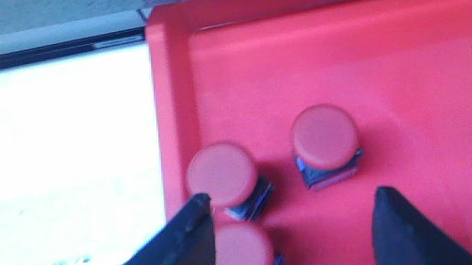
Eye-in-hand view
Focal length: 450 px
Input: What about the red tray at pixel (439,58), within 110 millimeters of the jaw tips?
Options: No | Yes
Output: No
